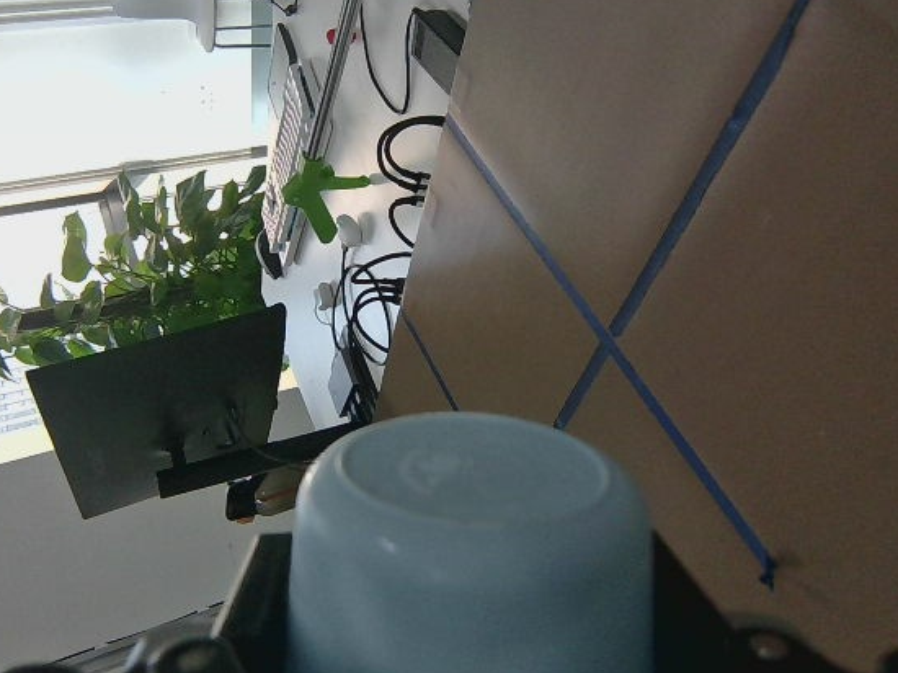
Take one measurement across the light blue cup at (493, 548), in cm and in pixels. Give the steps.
Real size ≈ 5.8 cm
Edges: (293, 548), (650, 548)
Apparent size = 650 − 293 = 357 px
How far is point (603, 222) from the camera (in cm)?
46.3
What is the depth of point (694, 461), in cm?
43.2
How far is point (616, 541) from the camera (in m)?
0.12
